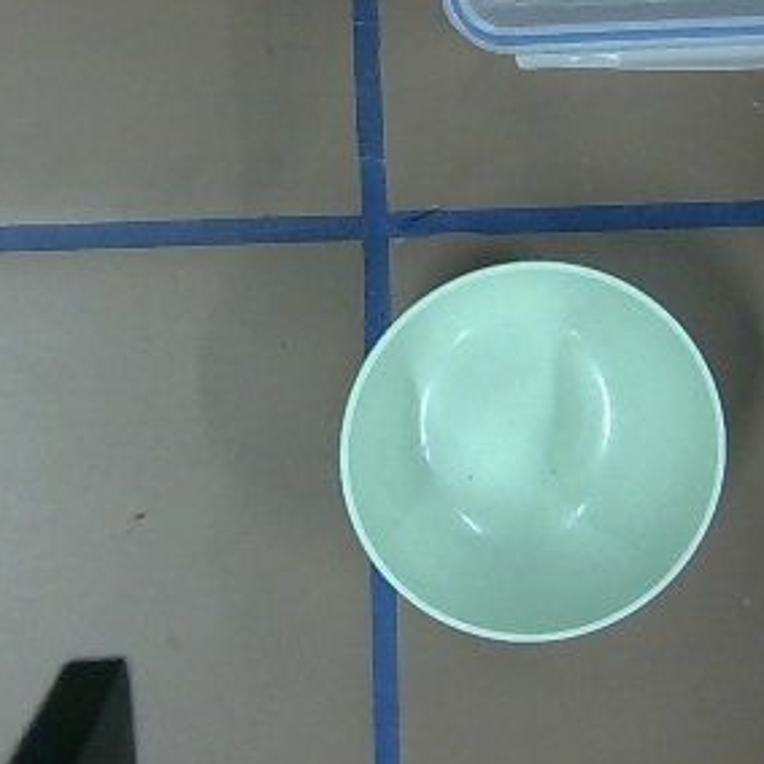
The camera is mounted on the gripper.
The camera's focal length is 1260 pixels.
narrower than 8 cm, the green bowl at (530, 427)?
no
